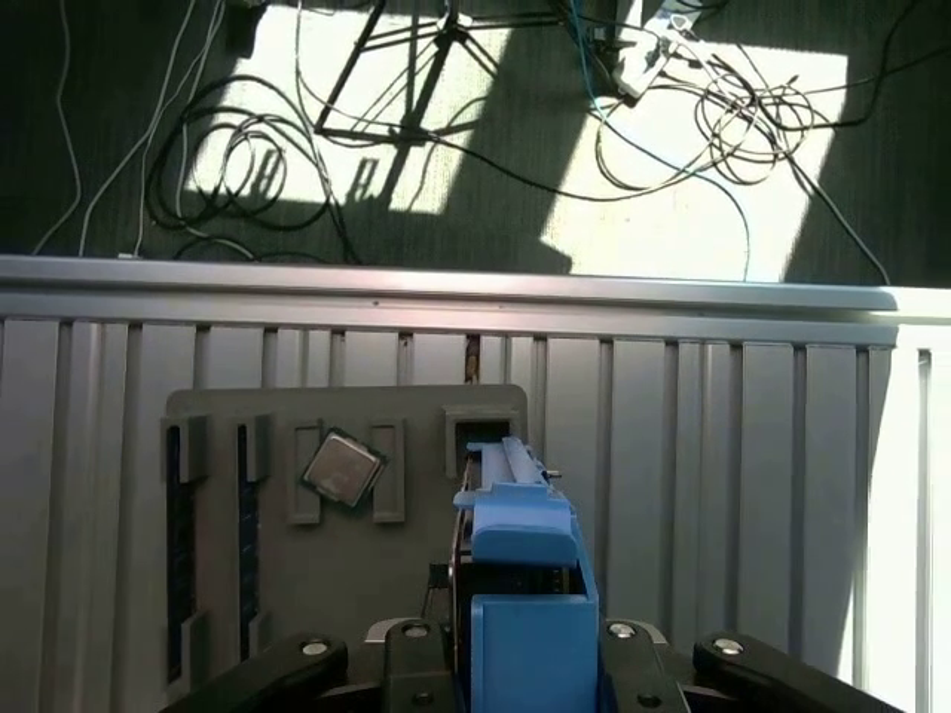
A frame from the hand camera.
Measure the width of the square processor chip from the image. Answer: 34 mm
